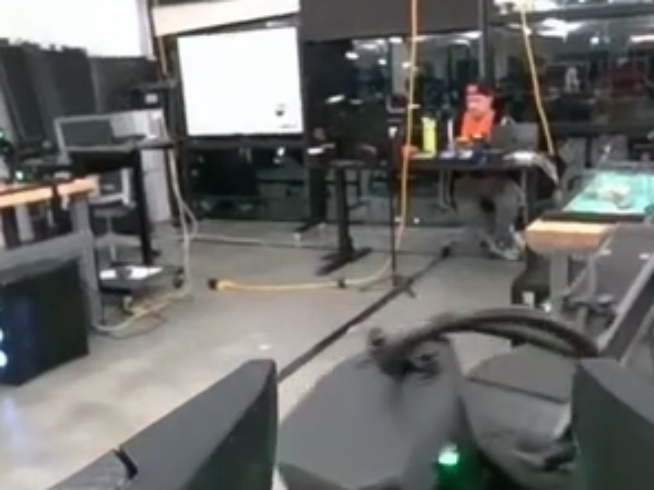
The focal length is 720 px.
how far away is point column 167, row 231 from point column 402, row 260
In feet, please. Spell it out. Six feet.
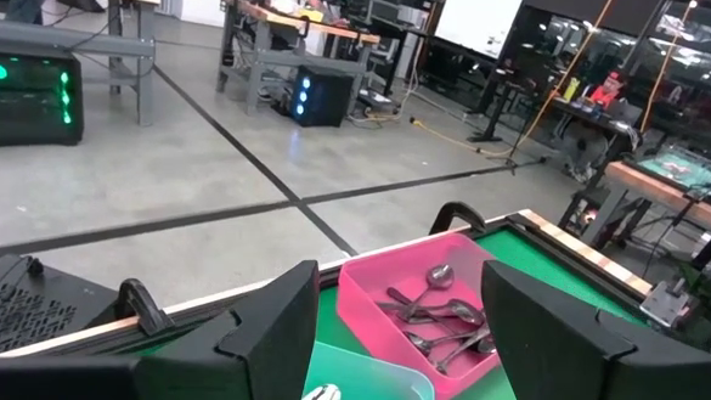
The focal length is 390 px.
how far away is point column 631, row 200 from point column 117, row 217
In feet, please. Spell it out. Eight feet.
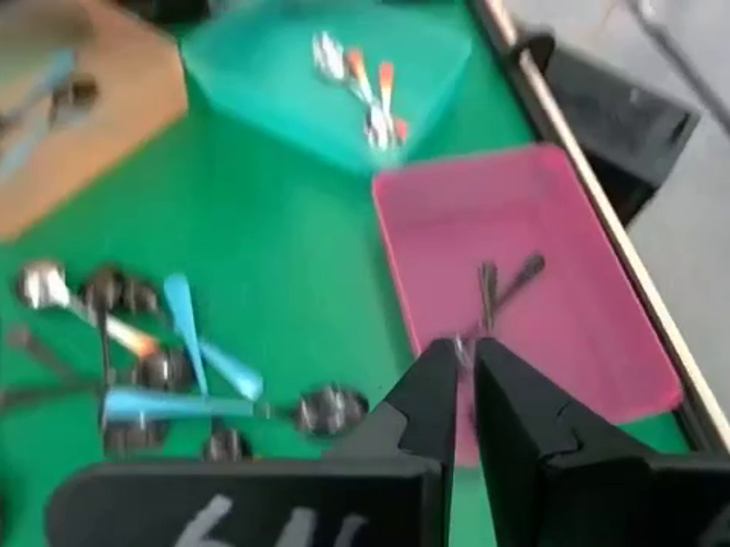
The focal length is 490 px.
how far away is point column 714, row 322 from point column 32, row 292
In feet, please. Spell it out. Five feet.
